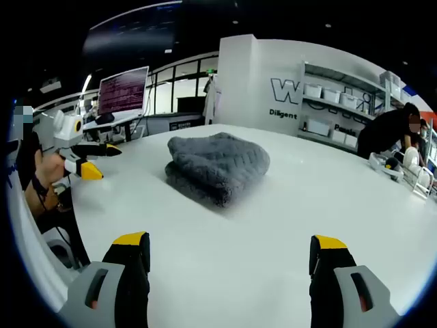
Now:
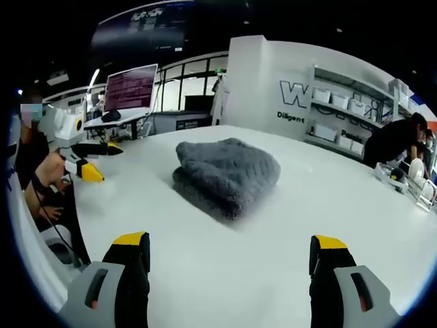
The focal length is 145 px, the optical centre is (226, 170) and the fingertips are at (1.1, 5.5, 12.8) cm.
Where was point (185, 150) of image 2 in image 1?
[176, 145]
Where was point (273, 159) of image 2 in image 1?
[262, 150]
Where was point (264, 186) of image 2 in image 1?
[253, 174]
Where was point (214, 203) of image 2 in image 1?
[204, 192]
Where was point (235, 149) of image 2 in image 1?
[225, 142]
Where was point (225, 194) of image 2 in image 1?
[214, 182]
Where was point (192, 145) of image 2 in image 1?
[183, 140]
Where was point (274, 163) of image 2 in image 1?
[263, 153]
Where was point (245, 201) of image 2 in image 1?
[234, 188]
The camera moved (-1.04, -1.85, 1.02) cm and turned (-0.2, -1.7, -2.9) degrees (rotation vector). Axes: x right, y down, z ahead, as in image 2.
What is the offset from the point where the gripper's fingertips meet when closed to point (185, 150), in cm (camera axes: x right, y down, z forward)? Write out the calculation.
Match in image 1: (176, 145)
Lens distortion: small
With the camera's turn undone = (176, 145) rotated by (0.2, 1.7, 2.9) degrees = (182, 142)
Disparity in y = 142 − 150 = -8 px, too small to triangulate
Estimated depth ≈ 27.1 cm
Right of the camera ≈ -8.2 cm
Down from the camera ≈ -3.8 cm
From the fingertips = (right, down, depth) − fingertips = (-8.2, -3.8, 27.1) − (1.1, 5.5, 12.8) = (-9.3, -9.3, 14.3) cm
If I closed now, would that point be between the fingertips? no
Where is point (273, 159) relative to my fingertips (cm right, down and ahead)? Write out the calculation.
Match in image 1: (262, 150)
Lens distortion: small
With the camera's turn undone = (262, 150) rotated by (0.2, 1.7, 2.9) degrees = (268, 151)
Disparity in y = 151 − 159 = -8 px, too small to triangulate
Estimated depth ≈ 29.5 cm
Right of the camera ≈ 9.8 cm
Down from the camera ≈ -2.3 cm
From the fingertips = (right, down, depth) − fingertips = (9.8, -2.3, 29.5) − (1.1, 5.5, 12.8) = (8.7, -7.8, 16.7) cm
If I closed now, would that point be between the fingertips? no
